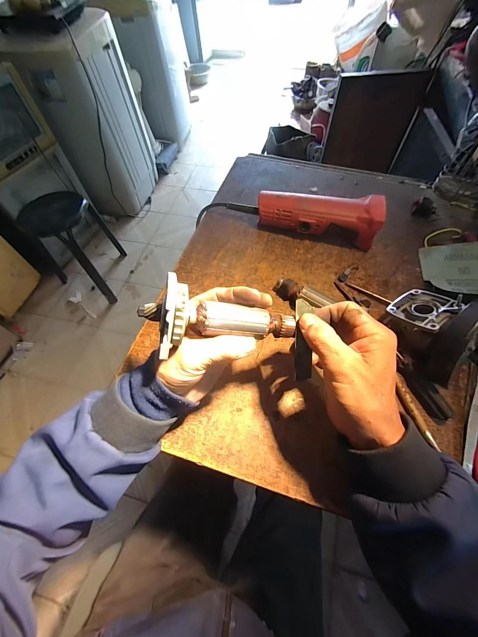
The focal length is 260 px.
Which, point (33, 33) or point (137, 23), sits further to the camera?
point (137, 23)

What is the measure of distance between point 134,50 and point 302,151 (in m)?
1.23

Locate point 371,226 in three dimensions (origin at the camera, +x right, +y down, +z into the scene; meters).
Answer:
(0.204, -0.142, 0.404)

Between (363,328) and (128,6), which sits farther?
(128,6)

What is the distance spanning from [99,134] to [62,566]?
1763 mm

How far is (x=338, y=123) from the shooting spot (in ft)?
3.84

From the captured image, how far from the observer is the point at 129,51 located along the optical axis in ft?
5.28

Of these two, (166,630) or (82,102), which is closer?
(166,630)

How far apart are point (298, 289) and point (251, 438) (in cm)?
20.6

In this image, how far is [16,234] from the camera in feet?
3.83

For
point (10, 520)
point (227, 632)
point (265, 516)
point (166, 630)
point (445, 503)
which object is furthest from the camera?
point (265, 516)

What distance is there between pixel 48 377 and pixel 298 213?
1.29 metres

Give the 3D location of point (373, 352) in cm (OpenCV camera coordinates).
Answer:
(11.4, 2.9, 22.3)

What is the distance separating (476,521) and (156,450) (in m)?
0.28

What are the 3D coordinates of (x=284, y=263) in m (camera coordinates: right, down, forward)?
(0.075, -0.090, 0.433)

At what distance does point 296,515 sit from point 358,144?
153.2 centimetres

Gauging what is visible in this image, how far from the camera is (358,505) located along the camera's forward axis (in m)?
0.23

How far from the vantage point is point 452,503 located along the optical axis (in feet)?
0.63

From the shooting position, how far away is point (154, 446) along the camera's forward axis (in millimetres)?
283

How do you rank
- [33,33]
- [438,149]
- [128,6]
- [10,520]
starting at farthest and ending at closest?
[128,6]
[33,33]
[438,149]
[10,520]

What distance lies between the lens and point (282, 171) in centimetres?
56.5

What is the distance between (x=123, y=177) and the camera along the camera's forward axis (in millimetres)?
1531

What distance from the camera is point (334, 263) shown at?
434mm
